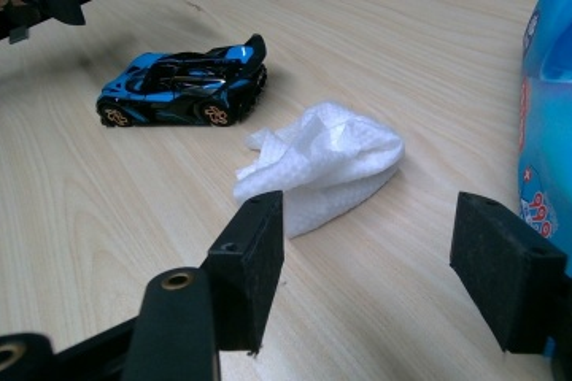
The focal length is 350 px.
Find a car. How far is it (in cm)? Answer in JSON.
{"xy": [188, 88], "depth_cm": 24.2}
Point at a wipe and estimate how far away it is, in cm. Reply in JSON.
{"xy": [329, 157], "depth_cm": 16.2}
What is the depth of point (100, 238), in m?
0.21
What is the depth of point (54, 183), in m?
0.24
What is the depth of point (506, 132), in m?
0.20
